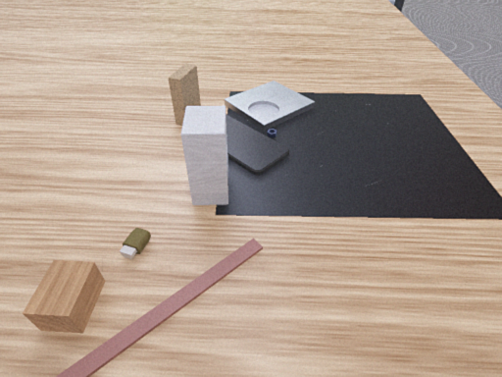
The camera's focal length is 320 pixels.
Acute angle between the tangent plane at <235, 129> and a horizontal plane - 0 deg
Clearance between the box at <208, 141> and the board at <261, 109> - 0.111 metres
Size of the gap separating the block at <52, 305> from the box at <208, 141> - 0.117 metres
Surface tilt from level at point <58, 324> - 90 deg
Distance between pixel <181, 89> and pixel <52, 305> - 0.306 metres
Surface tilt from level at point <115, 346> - 1 deg
